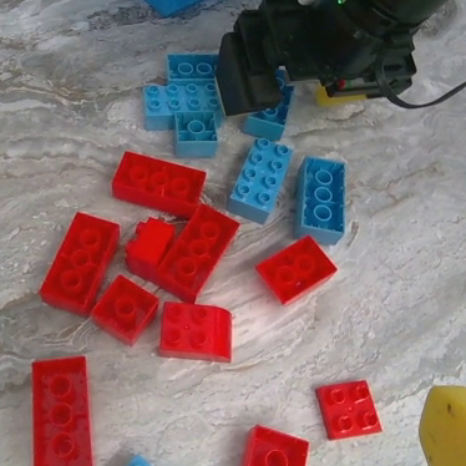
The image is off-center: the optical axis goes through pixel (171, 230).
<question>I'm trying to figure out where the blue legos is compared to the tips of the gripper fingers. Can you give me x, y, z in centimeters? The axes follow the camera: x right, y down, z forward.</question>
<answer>(7.1, -8.2, 28.0)</answer>
